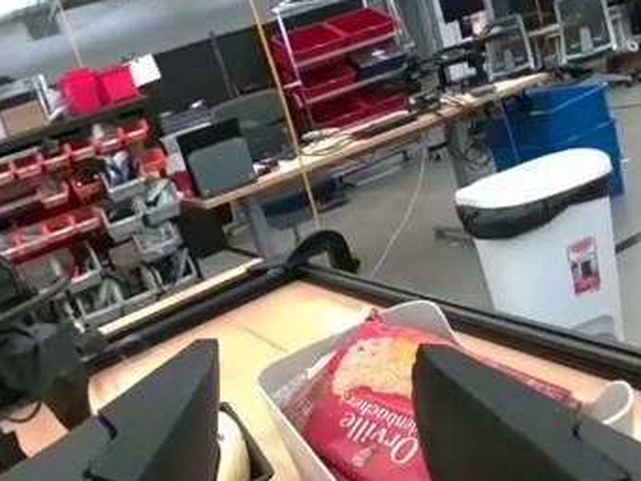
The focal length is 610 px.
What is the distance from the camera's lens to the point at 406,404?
347 mm

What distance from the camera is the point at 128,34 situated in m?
4.654

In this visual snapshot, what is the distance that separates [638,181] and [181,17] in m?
3.431

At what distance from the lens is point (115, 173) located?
2.164 metres

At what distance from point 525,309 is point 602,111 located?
167.0 cm

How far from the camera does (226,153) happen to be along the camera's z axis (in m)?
2.282

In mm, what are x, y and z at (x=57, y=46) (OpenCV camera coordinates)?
(-2015, -1489, 4514)

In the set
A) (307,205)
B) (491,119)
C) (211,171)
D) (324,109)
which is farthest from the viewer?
(324,109)

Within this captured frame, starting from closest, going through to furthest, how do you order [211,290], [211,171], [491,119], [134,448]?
[134,448] → [211,290] → [211,171] → [491,119]

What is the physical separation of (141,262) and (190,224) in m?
0.276

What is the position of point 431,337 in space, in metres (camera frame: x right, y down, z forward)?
(0.066, 0.059, 0.376)

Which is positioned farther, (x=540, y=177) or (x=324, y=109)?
(x=324, y=109)

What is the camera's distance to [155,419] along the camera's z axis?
7.1 cm

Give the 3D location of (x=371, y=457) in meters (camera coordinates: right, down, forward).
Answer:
(0.027, 0.119, 0.335)

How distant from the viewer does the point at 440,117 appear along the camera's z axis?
262.8 centimetres

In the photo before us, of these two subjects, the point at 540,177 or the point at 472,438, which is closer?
the point at 472,438

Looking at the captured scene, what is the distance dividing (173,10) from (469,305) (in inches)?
188.31

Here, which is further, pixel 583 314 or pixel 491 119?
pixel 491 119

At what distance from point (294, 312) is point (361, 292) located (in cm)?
8.3

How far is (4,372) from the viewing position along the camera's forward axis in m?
0.423

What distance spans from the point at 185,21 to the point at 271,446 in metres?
4.857

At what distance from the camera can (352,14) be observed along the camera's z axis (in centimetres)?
503.4

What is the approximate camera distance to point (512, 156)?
3136 mm
